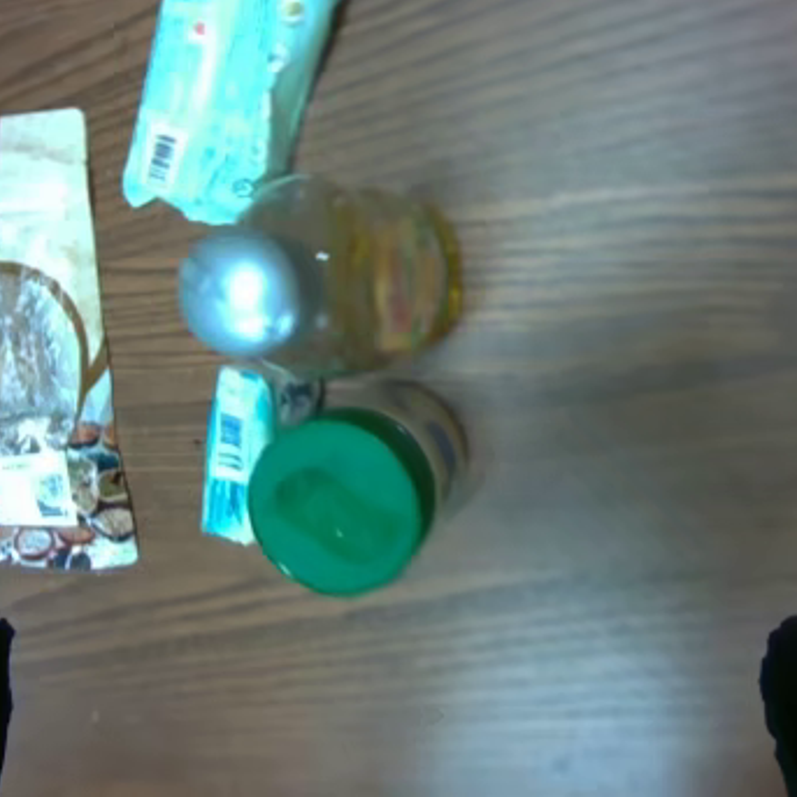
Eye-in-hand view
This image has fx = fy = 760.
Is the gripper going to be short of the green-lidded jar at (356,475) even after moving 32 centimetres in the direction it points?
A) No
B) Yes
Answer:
A
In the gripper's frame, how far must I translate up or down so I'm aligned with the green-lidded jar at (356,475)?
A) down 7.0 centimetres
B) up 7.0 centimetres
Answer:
A
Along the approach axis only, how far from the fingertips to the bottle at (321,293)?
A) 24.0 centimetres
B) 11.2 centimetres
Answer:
B
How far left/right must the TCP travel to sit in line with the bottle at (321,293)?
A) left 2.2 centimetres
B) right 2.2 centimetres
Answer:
A
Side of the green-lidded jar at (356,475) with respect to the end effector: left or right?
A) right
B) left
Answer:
B
